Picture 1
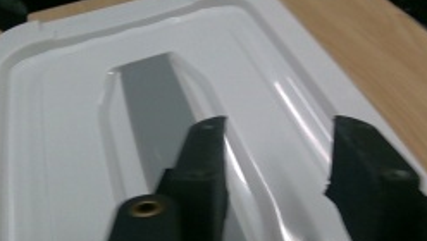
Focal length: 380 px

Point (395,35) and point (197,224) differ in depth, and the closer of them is point (197,224).
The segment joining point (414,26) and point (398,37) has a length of 3 centimetres.
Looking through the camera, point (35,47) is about 24 centimetres away.
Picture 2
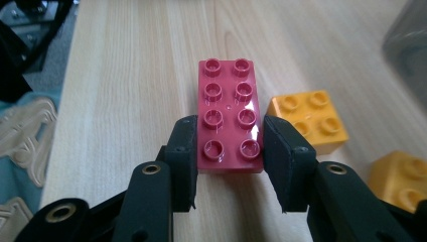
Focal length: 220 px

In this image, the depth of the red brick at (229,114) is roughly 11 centimetres.
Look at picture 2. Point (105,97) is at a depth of 15 centimetres.
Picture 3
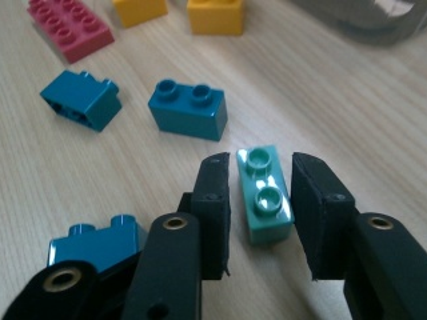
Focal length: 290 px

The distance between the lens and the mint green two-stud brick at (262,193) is 9 centimetres.
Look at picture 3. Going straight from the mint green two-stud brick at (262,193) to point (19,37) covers 21 centimetres.
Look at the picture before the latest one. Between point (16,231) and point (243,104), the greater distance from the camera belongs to point (16,231).
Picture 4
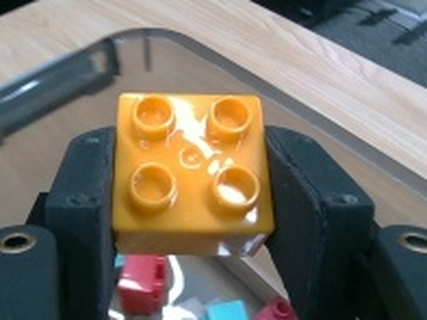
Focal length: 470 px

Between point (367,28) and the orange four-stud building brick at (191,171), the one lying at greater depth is point (367,28).
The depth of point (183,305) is 29 centimetres.
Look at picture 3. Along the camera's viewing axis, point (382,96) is 14 centimetres out.
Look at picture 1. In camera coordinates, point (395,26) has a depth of 41 centimetres.
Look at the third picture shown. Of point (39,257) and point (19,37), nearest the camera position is point (39,257).
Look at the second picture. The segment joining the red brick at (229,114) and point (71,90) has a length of 12 centimetres.
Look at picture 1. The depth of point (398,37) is 39 centimetres.
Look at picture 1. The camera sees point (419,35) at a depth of 39 centimetres.
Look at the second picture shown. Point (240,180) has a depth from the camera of 12 centimetres.
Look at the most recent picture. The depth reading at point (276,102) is 23 centimetres.
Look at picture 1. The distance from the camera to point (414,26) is 40 centimetres.
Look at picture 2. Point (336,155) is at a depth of 12 centimetres.
